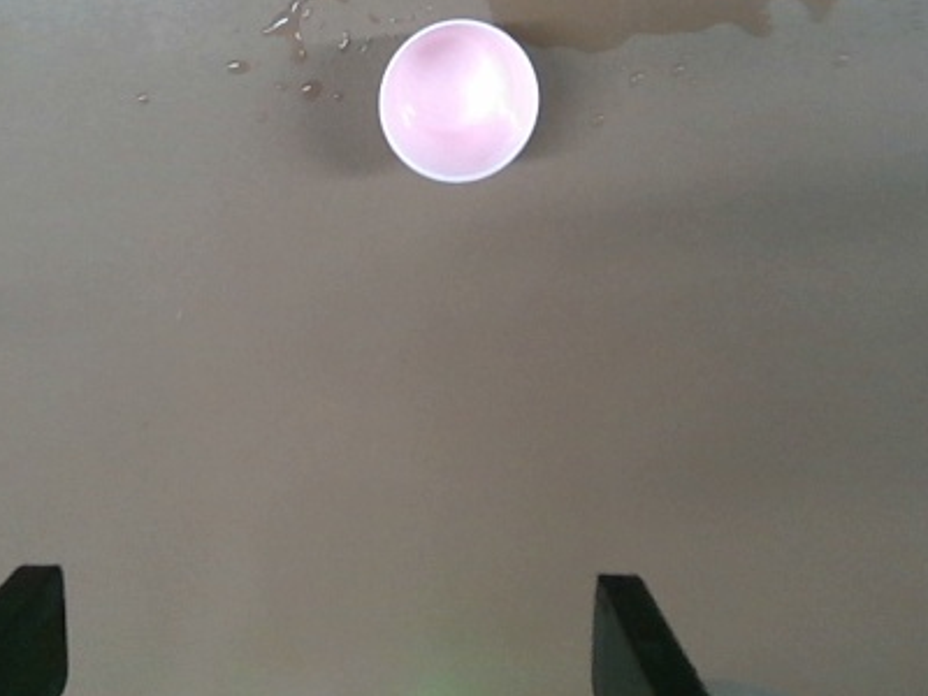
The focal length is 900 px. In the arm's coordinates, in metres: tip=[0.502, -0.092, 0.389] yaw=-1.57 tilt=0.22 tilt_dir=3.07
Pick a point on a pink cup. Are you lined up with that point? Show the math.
Pink cup: at (460, 89)
Going straight down, the gripper lands at: (377, 194)
Error right in the image ≈ 0.047 m
Error up in the image ≈ 0.062 m
Image right, in the arm's axes = (cos(yaw), sin(yaw)) = (cos(-1.57), sin(-1.57)) = (0.001, -1.000)
Image up, in the arm's axes = (-sin(yaw), cos(yaw)) = (1.000, 0.001)
Move = error right × image right + error up × image up = 0.047 × (0.001, -1.000) + 0.062 × (1.000, 0.001) = (0.062, -0.047) m
Goal = tip + move = (0.502, -0.092) + (0.062, -0.047) = (0.564, -0.139) m
Length of the move = √(0.062² + (-0.047)²) = 0.078 m
Lined up (within 0.02 m)? 0.078 ≥ 0.02, so no
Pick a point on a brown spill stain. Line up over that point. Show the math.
Brown spill stain: at (548, 5)
Going straight down, the gripper lands at: (377, 194)
Error right in the image ≈ 0.097 m
Error up in the image ≈ 0.105 m
Image right, in the arm's axes = (cos(yaw), sin(yaw)) = (cos(-1.57), sin(-1.57)) = (0.001, -1.000)
Image up, in the arm's axes = (-sin(yaw), cos(yaw)) = (1.000, 0.001)
Move = error right × image right + error up × image up = 0.097 × (0.001, -1.000) + 0.105 × (1.000, 0.001) = (0.105, -0.097) m
Goal = tip + move = (0.502, -0.092) + (0.105, -0.097) = (0.607, -0.189) m
Length of the move = √(0.105² + (-0.097)²) = 0.143 m
Lined up before moving (within 0.02 m)? 0.143 ≥ 0.02, so no
